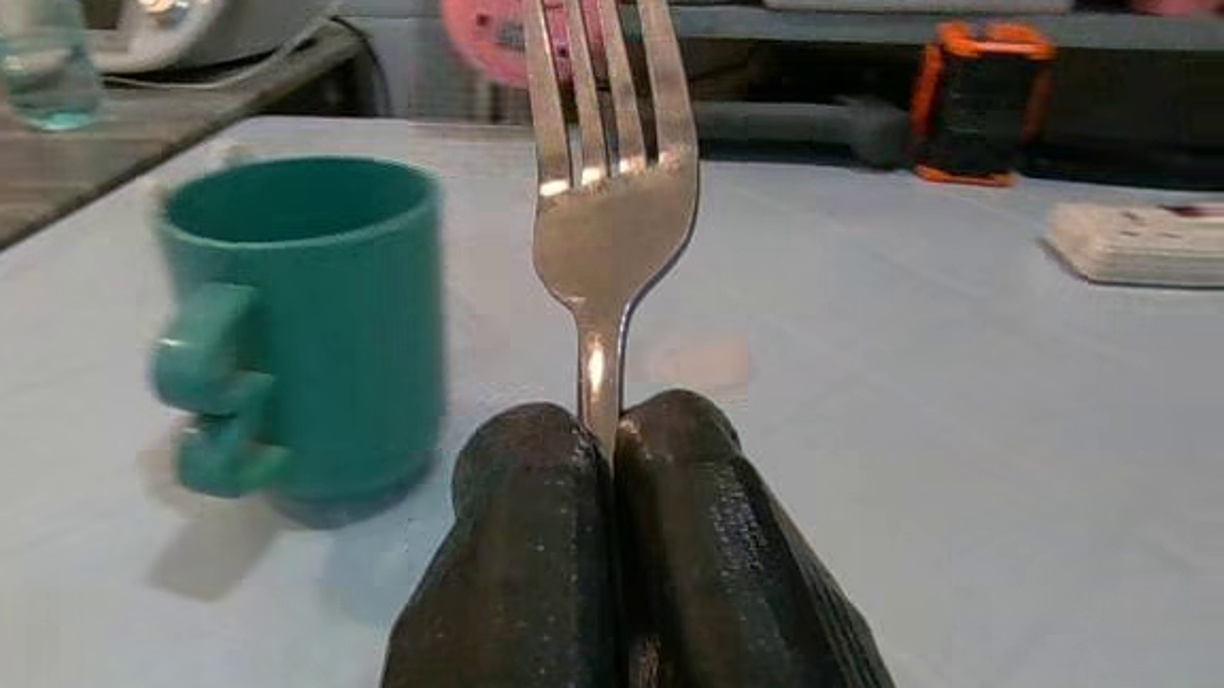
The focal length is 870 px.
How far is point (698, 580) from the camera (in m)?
0.065
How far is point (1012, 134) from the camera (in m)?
0.510
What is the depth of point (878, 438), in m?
0.302
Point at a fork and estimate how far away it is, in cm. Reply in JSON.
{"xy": [617, 202], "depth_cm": 12.0}
